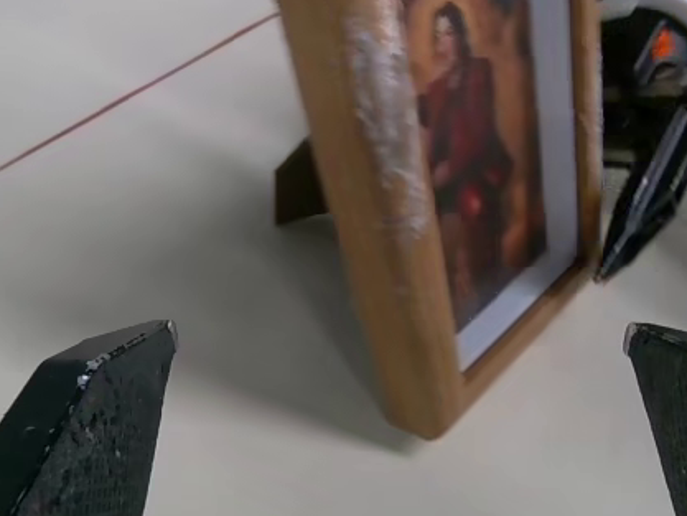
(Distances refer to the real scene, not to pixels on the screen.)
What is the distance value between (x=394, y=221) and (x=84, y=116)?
0.197 m

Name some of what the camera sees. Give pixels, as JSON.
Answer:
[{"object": "fold-out stand", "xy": [295, 180]}]

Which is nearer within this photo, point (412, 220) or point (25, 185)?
point (412, 220)

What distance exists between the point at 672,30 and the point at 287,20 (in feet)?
0.578

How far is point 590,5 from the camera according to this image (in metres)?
0.213

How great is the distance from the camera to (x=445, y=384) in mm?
193

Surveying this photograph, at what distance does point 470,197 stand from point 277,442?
98mm

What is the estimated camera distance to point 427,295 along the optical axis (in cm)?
17.9

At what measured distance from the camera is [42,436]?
63 millimetres

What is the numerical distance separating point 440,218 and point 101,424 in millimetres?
139

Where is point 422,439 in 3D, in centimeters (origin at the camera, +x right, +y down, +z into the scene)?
(2.5, 5.8, 20.6)

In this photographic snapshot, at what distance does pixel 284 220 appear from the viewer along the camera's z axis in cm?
26.0

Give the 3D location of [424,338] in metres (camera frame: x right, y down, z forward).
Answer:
(0.023, 0.023, 0.183)

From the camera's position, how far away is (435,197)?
0.193 metres

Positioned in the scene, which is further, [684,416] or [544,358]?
[544,358]

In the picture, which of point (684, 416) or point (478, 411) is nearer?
point (684, 416)

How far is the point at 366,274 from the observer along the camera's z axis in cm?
17.9

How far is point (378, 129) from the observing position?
155 mm
